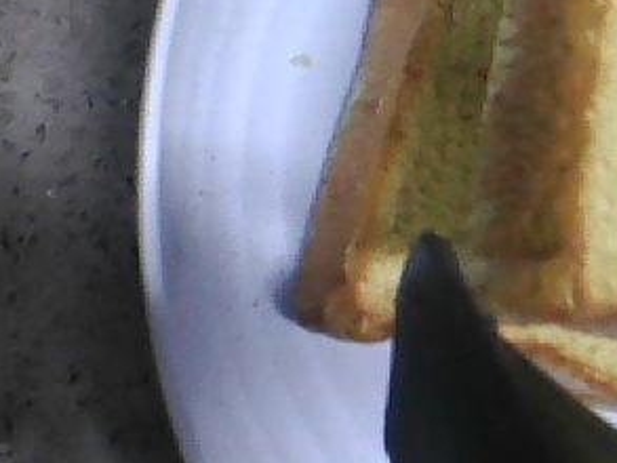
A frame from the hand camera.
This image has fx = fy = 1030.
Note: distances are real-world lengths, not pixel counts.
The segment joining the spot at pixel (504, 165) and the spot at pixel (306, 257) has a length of 1.9 in.
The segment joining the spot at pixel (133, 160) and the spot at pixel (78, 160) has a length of 0.4 in.
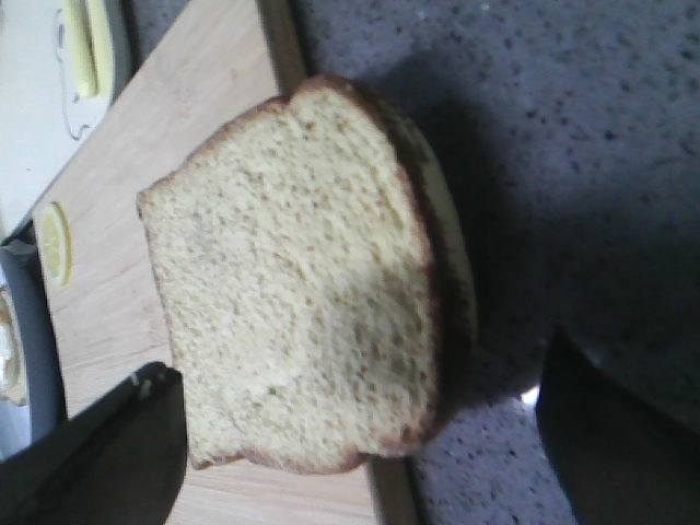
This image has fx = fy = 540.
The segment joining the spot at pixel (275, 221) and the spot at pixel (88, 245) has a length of 8.9 in.
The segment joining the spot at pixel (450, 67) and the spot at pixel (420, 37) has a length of 0.6 in.
